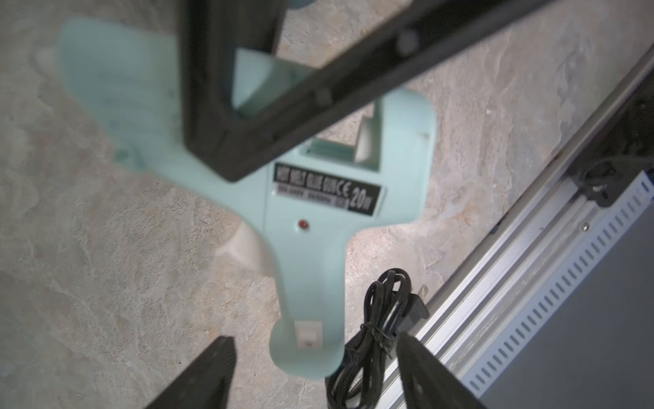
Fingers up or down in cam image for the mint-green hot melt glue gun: up
